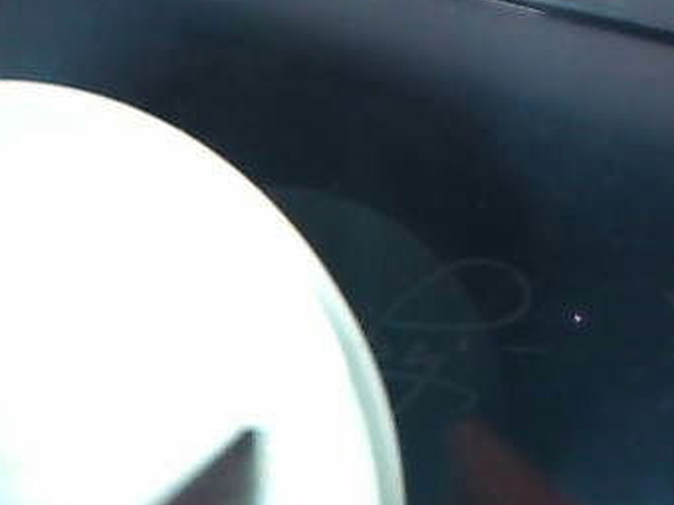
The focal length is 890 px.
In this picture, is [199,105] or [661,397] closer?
[661,397]

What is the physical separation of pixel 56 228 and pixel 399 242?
0.197 feet

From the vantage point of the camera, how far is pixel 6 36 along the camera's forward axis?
0.188m

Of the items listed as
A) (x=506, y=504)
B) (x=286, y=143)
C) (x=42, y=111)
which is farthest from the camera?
(x=286, y=143)

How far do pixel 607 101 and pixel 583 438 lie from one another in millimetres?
59

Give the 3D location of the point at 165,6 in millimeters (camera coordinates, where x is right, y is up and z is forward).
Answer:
(-34, 49, 179)

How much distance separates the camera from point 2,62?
0.188 metres

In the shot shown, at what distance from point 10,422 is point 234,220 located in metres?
0.084

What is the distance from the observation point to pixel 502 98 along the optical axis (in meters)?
0.161

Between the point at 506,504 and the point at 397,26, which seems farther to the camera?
the point at 397,26

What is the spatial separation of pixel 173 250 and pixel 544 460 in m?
0.073

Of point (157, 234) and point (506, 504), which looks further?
point (157, 234)

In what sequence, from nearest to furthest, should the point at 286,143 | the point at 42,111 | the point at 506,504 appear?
the point at 506,504, the point at 42,111, the point at 286,143

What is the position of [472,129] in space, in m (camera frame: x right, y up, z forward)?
(0.025, 0.022, 0.162)

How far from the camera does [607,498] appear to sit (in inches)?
5.95

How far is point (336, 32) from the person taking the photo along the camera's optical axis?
17.0cm

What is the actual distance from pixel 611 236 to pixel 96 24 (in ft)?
0.361

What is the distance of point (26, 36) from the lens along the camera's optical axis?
7.37 inches

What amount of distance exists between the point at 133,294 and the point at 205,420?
0.026 meters

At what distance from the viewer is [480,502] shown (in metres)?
0.103

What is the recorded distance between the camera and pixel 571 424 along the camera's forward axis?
154 mm

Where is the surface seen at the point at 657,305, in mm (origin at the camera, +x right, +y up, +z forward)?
(54, -9, 151)

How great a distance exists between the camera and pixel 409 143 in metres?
0.165
